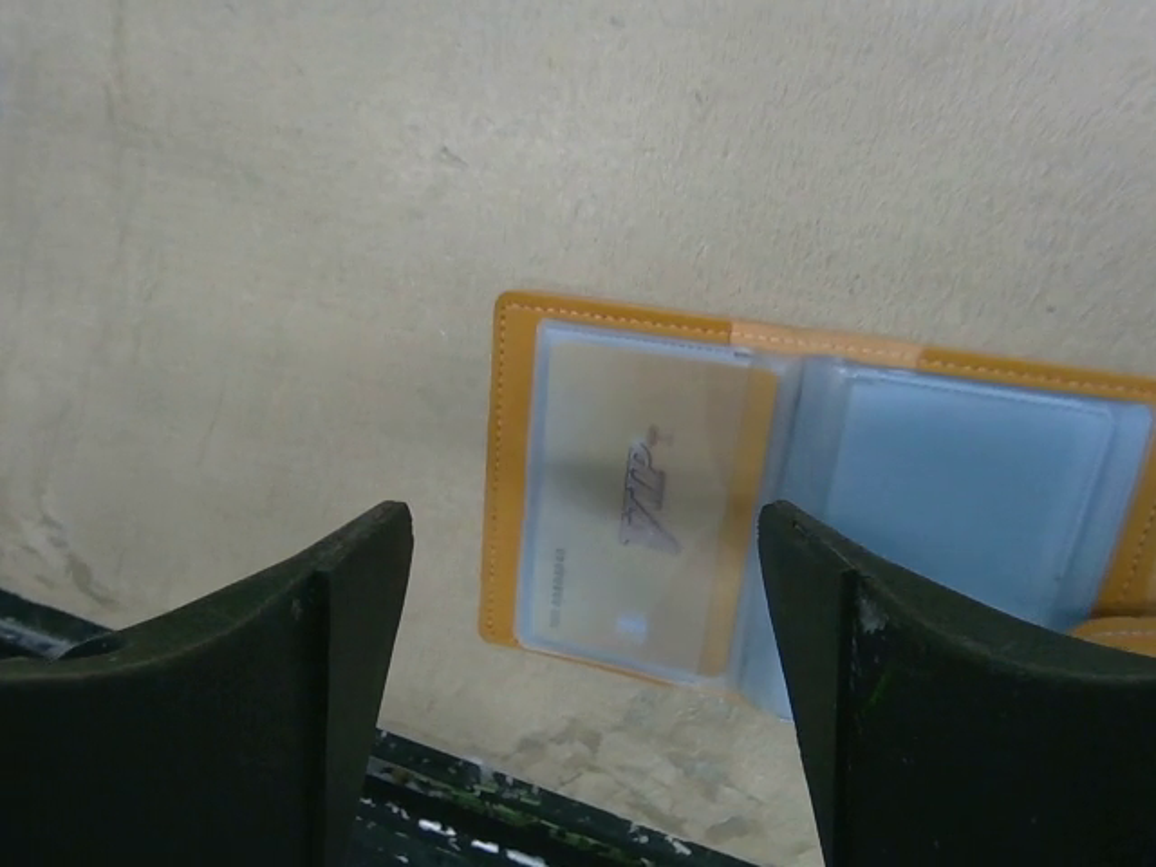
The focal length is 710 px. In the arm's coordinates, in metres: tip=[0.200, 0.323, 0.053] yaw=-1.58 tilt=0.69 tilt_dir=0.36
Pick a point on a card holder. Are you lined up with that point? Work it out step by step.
Card holder: pixel (647, 428)
Where the gripper would land, going straight down: (628, 467)
Gap right in the image ≈ 0.005 m
Gap up in the image ≈ 0.010 m
Image right, in the arm's axes = (cos(yaw), sin(yaw)) = (cos(-1.58), sin(-1.58)) = (-0.009, -1.000)
Image up, in the arm's axes = (-sin(yaw), cos(yaw)) = (1.000, -0.009)
Move = gap right · image right + gap up · image up = 0.005 · (-0.009, -1.000) + 0.010 · (1.000, -0.009) = (0.010, -0.005) m
Target = tip + move = (0.200, 0.323) + (0.010, -0.005) = (0.210, 0.318) m
Length of the move = √(0.010² + (-0.005)²) = 0.011 m
Lined up (within 0.02 m)? 0.011 < 0.02, so yes
